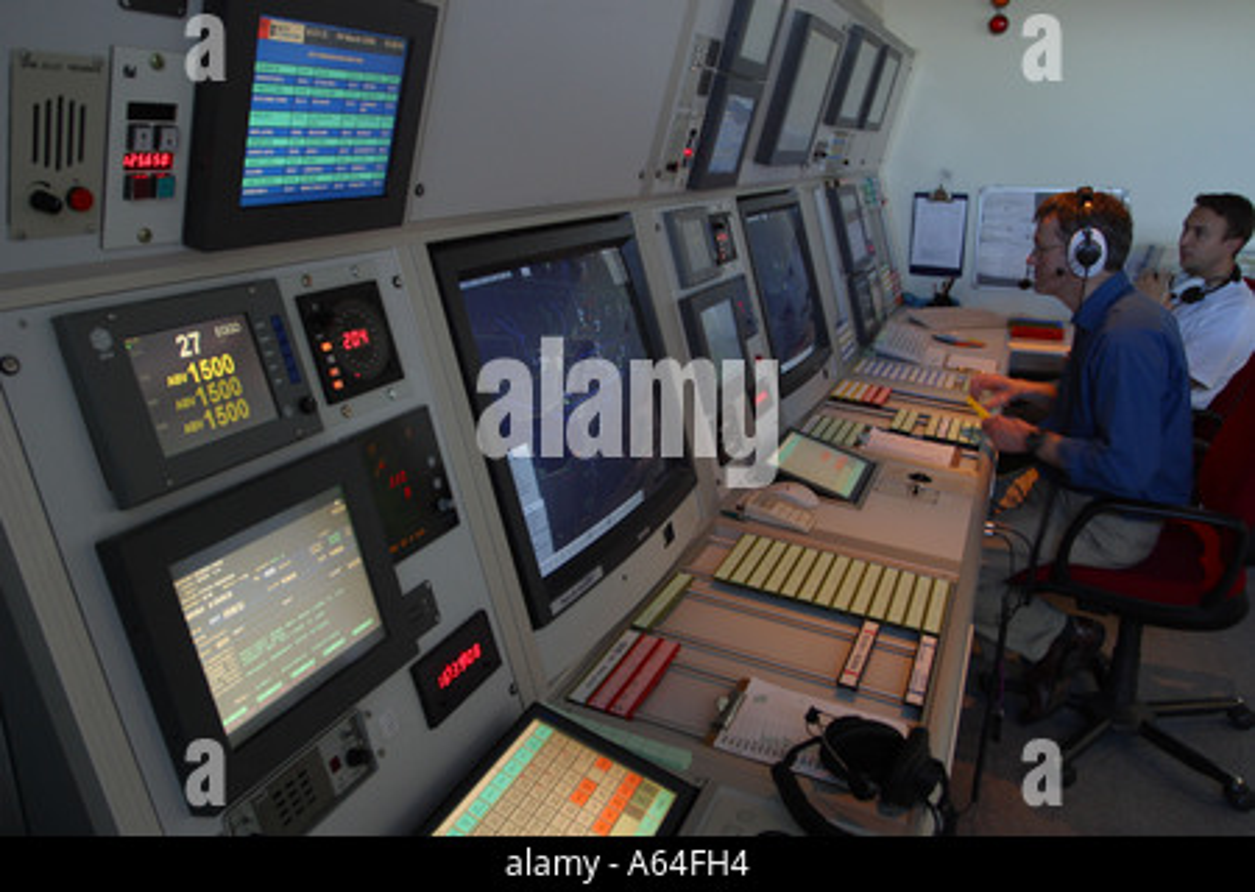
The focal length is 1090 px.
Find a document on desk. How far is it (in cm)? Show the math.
Position in the image: (779, 723)
Edge pixels: (723, 723), (907, 728)
Size in pixels = √((907 - 723)² + (728 - 723)²) = 184 px
Real size ≈ 21.8 cm
Depth = focal length · real size / size in pixels = 1090 · 21.8 / 184 = 129.1 cm
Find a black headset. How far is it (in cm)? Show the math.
Position in the image: (868, 770)
Edge pixels: (773, 767), (946, 779)
Size in pixels = √((946 - 773)² + (779 - 767)²) = 173 px
Real size ≈ 18.7 cm
Depth = focal length · real size / size in pixels = 1090 · 18.7 / 173 = 117.8 cm
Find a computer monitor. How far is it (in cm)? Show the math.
Position in the image: (548, 413)
Edge pixels: (536, 229), (595, 586)
Size in pixels = √((595 - 536)² + (586 - 229)²) = 362 px
Real size ≈ 46.5 cm
Depth = focal length · real size / size in pixels = 1090 · 46.5 / 362 = 140.0 cm
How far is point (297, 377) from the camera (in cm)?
104.8
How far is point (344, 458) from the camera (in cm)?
106.4
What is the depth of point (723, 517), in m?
1.804
